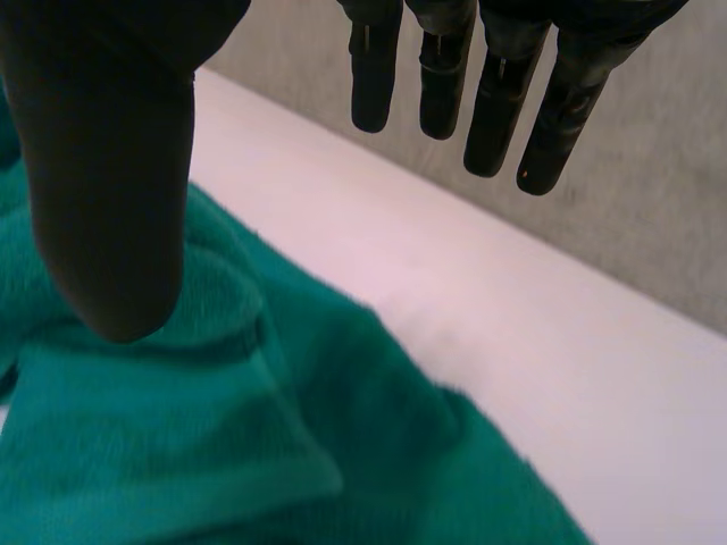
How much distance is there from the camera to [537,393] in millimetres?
421

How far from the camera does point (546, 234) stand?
626mm

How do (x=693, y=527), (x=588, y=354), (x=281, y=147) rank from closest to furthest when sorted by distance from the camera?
(x=693, y=527), (x=588, y=354), (x=281, y=147)

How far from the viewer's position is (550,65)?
21.88 inches

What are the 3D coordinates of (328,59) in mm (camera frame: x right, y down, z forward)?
(-49, -333, 710)

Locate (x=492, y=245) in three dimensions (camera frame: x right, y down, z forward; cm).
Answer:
(17.4, -3.0, 58.7)

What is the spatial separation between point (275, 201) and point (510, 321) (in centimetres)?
30.3

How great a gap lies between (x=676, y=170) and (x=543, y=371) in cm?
30.6

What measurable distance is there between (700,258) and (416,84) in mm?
435

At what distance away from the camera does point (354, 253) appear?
50.9cm

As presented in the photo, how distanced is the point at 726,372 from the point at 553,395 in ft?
0.784

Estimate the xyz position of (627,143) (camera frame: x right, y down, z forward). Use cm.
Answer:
(32.8, -15.3, 54.3)

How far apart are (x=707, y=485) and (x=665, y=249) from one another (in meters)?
0.289

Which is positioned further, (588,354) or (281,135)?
(281,135)

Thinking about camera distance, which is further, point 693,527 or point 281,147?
point 281,147

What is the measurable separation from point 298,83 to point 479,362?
55.9 cm

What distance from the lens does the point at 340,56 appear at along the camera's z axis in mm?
697

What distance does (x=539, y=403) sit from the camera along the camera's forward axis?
1.353ft

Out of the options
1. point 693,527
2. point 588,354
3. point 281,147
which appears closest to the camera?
point 693,527

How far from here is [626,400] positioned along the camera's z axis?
0.438 meters

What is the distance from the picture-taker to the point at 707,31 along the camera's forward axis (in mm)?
475

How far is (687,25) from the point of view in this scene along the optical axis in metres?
0.481

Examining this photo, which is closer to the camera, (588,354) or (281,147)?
(588,354)
